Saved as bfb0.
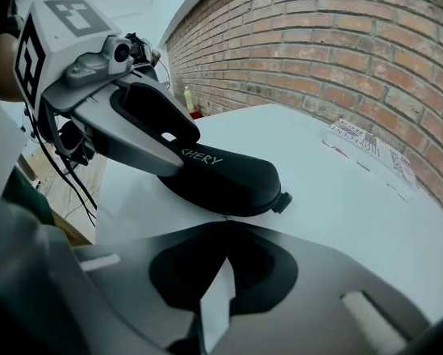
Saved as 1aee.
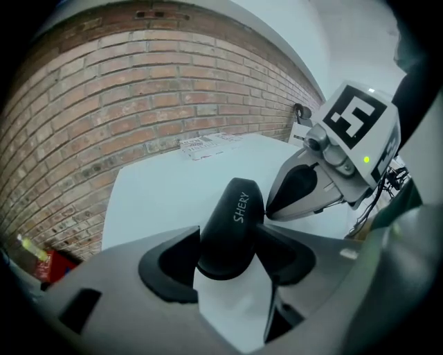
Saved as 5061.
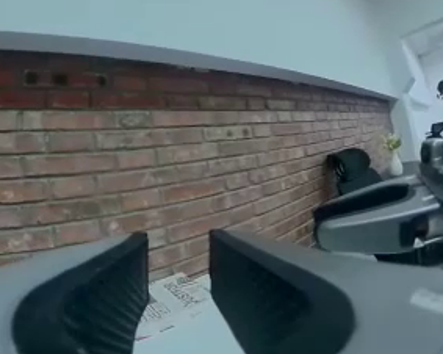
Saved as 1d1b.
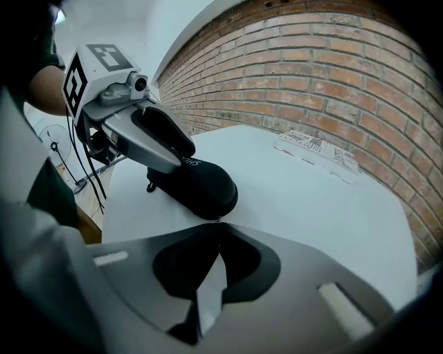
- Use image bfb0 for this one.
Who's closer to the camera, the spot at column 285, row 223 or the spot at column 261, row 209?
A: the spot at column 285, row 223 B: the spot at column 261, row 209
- B
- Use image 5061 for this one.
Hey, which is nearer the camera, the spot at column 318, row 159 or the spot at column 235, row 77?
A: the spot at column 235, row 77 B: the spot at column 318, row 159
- A
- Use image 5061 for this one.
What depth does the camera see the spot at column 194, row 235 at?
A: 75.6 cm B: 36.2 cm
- A
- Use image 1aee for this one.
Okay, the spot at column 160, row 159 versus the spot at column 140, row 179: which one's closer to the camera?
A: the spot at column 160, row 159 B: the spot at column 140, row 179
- B
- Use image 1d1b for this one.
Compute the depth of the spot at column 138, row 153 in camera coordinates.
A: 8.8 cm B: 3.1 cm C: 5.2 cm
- A
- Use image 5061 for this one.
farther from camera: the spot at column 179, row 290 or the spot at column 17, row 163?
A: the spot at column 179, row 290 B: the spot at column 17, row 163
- A
